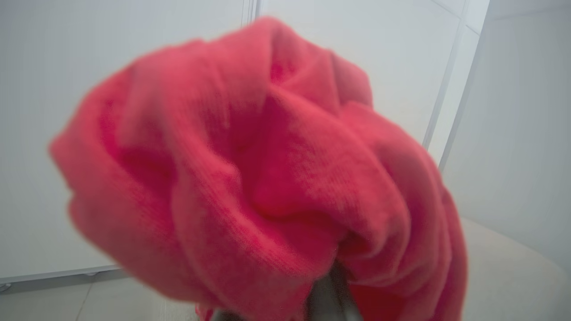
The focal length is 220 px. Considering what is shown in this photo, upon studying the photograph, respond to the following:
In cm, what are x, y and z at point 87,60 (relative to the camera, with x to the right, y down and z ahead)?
(-48.6, -24.5, 52.5)

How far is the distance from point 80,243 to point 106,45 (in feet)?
1.887

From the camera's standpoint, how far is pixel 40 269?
1.997 feet

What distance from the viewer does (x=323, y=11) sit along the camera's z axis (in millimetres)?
708

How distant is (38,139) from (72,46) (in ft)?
0.820

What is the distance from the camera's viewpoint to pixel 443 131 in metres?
1.015

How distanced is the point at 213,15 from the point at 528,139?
1.028 m

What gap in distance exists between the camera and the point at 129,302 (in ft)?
2.095

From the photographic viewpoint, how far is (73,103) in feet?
1.765

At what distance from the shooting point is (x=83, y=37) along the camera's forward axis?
506mm

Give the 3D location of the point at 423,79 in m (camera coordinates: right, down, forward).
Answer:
(0.627, -0.361, 0.973)

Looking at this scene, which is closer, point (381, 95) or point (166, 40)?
point (166, 40)

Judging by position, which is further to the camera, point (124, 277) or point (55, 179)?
point (124, 277)

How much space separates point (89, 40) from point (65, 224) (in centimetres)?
51.1

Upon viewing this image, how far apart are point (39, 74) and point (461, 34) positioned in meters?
1.466

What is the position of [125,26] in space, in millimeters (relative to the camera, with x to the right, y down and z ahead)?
(-396, -336, 535)

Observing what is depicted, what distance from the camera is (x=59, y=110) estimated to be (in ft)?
1.735

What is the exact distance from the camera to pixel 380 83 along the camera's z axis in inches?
34.82

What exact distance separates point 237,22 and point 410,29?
2.268ft

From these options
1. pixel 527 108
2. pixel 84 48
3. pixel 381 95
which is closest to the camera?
pixel 84 48

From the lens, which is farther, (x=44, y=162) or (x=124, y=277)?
(x=124, y=277)

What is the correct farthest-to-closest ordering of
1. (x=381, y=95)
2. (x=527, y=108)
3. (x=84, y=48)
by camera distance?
(x=381, y=95) > (x=527, y=108) > (x=84, y=48)

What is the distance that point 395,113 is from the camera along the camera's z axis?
0.966 m
